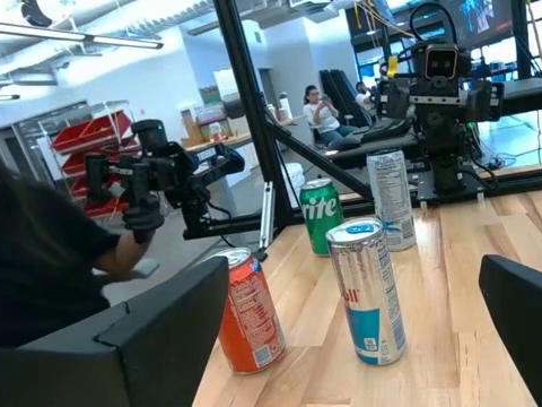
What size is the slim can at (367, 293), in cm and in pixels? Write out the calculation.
Real size ≈ 14.0 cm
Opposite edges: (353, 220), (382, 365)
Apparent size = sqrt((382 - 353)^2 + (365 - 220)^2) = 148 px
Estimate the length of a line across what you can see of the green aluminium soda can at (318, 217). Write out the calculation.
Real size ≈ 6.1 cm
Opposite edges: (305, 221), (341, 212)
Apparent size = sqrt((341 - 305)^2 + (221 - 212)^2) = 37 px
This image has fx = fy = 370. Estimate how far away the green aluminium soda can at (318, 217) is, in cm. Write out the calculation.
Distance from the camera = focal length * real size / apparent size = 370 * 6.1 / 37 = 61.0 cm
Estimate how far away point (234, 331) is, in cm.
36.5
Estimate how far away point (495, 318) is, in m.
0.100
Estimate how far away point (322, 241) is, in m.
0.615
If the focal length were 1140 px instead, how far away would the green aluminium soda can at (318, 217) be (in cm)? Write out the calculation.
Distance from the camera = focal length * real size / apparent size = 1140 * 6.1 / 37 = 187.9 cm
